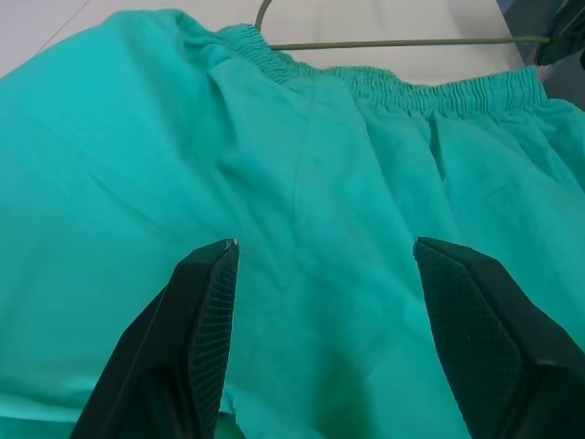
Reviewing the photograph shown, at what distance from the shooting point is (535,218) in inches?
6.90

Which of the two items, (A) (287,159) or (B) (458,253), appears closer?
(B) (458,253)

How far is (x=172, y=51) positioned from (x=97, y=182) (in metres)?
0.084

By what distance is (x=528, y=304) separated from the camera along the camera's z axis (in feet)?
0.216

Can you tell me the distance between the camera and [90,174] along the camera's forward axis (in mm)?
173

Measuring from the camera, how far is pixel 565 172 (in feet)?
0.718

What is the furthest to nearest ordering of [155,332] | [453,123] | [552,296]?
[453,123] > [552,296] > [155,332]

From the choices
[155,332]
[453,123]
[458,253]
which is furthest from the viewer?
[453,123]

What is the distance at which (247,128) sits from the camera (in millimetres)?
174

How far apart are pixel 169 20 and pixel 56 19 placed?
0.488 feet

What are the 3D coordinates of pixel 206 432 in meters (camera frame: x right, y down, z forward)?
(-0.016, 0.040, 0.070)

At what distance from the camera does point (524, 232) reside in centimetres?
17.5

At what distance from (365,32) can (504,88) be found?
0.436 feet

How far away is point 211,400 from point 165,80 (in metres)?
0.170

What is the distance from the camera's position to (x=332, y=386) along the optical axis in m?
0.133

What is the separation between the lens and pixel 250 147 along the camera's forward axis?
170 millimetres

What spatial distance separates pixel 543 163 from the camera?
0.221 metres

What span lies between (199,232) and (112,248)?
1.43 inches

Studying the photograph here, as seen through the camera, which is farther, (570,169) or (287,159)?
(570,169)

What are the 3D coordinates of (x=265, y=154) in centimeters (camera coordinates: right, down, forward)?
(-1.2, -2.9, 16.9)

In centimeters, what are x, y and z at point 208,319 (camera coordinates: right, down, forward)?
(-1.6, 1.9, 7.3)

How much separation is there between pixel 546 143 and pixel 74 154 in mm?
261

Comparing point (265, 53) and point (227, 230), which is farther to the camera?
point (265, 53)
